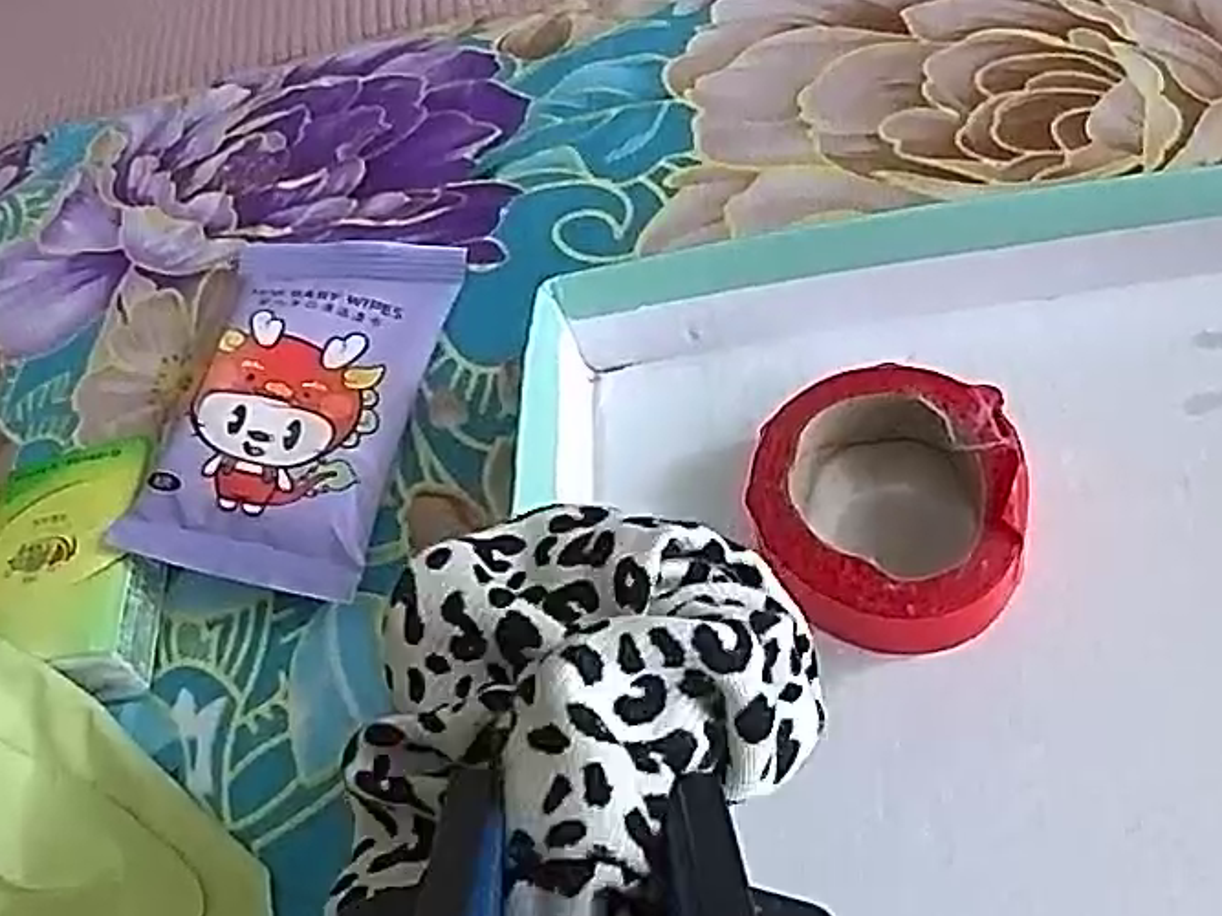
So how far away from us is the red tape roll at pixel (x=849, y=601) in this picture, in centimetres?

19.2 centimetres.

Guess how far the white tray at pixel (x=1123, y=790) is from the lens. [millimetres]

172 millimetres.

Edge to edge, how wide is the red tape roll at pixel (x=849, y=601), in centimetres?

5.2 centimetres.

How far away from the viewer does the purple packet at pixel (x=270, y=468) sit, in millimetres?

244 millimetres.

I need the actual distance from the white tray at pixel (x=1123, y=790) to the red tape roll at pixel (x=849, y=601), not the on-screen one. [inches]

2.3 inches.

